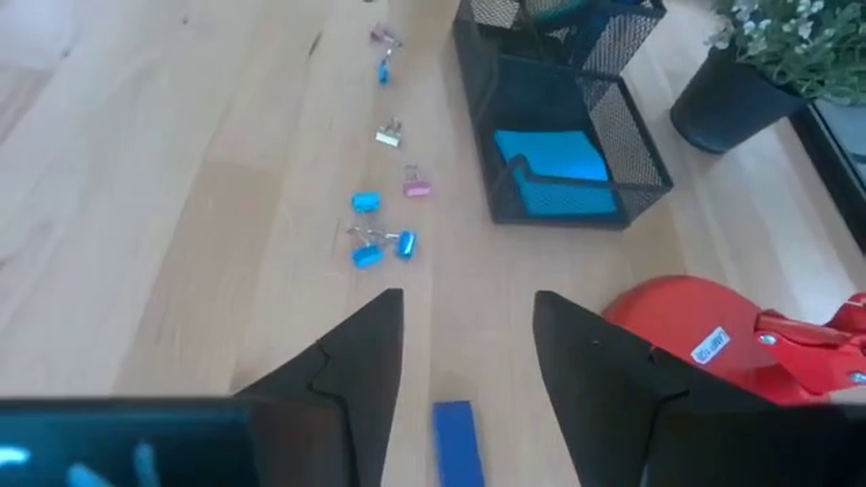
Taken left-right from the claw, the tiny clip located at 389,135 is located 0.039 m to the left.
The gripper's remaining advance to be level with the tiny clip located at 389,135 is 0.216 m.
